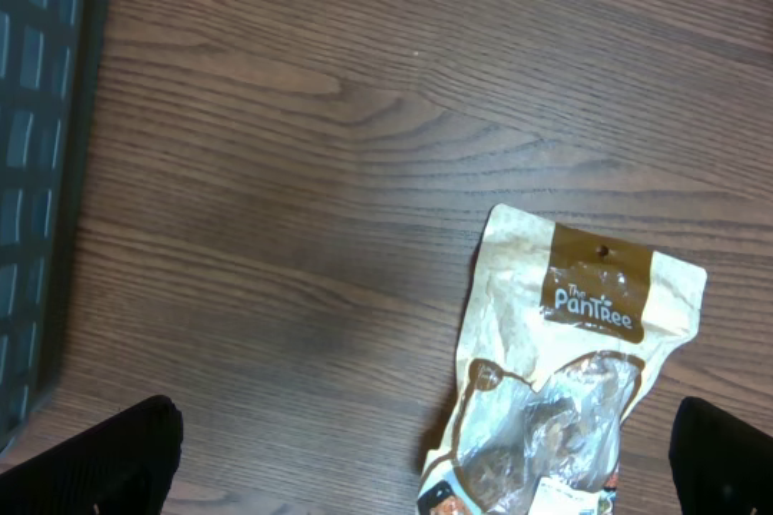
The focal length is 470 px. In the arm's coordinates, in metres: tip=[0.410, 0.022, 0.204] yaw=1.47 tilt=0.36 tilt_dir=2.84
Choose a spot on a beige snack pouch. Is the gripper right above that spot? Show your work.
Beige snack pouch: at (584, 306)
Going straight down, the gripper lands at: (393, 277)
Offset right in the picture ≈ 0.119 m
Offset up in the picture ≈ -0.015 m
Picture right, in the arm's axes = (cos(yaw), sin(yaw)) = (cos(1.47), sin(1.47)) = (0.101, 0.995)
Picture up, in the arm's axes = (-sin(yaw), cos(yaw)) = (-0.995, 0.101)
Move = offset right × picture right + offset up × picture up = 0.119 × (0.101, 0.995) + (-0.015) × (-0.995, 0.101) = (0.027, 0.117) m
New position = tip + move = (0.410, 0.022) + (0.027, 0.117) = (0.437, 0.139) m
Distance to move = √(0.027² + 0.117²) = 0.120 m
Lined up (within 0.02 m)? 0.120 ≥ 0.02, so no
